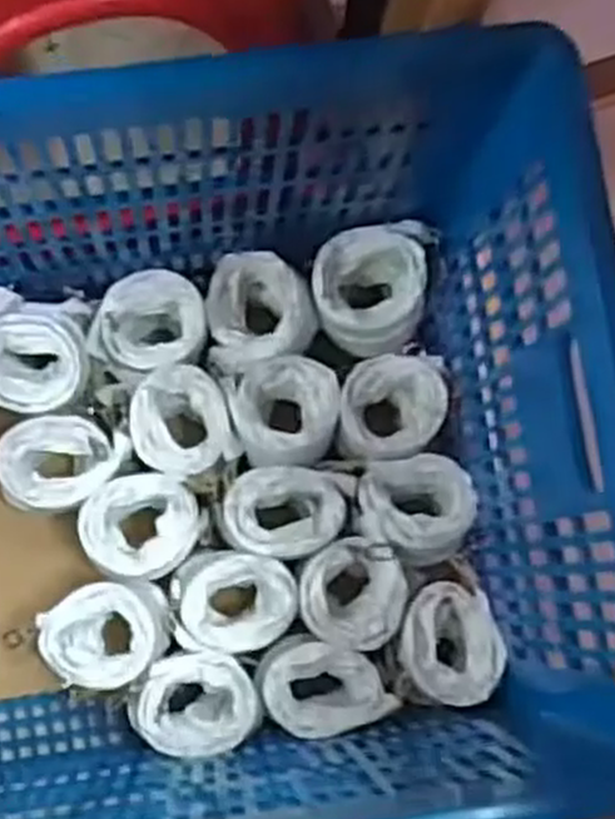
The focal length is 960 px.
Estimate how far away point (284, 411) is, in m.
0.85
